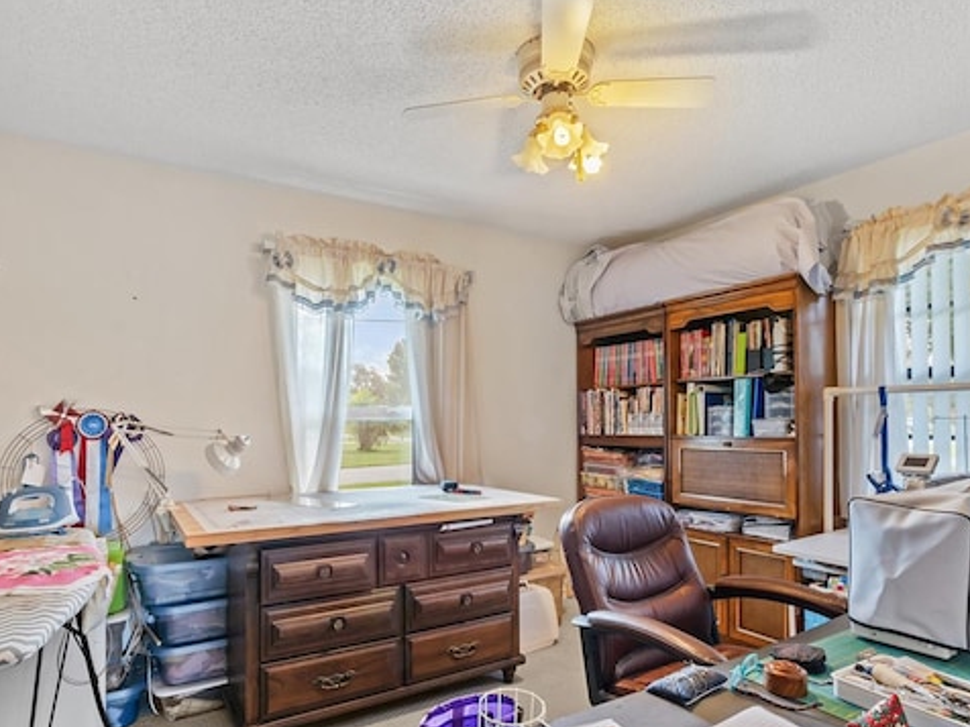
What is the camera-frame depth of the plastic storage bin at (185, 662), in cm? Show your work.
Edges: (153, 667), (227, 658)
Real size across the view: about 30.1 cm
Apparent size = sqrt((227 - 153)^2 + (667 - 658)^2) = 75 px
Focal length: about 600 px
Distance = focal length * real size / apparent size = 600 * 30.1 / 75 = 240.8 cm
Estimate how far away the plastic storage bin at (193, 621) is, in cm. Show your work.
Edges: (151, 627), (228, 615)
Real size across the view: about 31.8 cm
Apparent size = sqrt((228 - 151)^2 + (627 - 615)^2) = 78 px
Distance = focal length * real size / apparent size = 600 * 31.8 / 78 = 244.6 cm
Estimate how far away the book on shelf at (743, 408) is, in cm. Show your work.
Edges: (744, 377), (742, 438)
Real size across the view: about 31.0 cm
Apparent size = sqrt((744 - 742)^2 + (438 - 377)^2) = 61 px
Distance = focal length * real size / apparent size = 600 * 31.0 / 61 = 304.9 cm
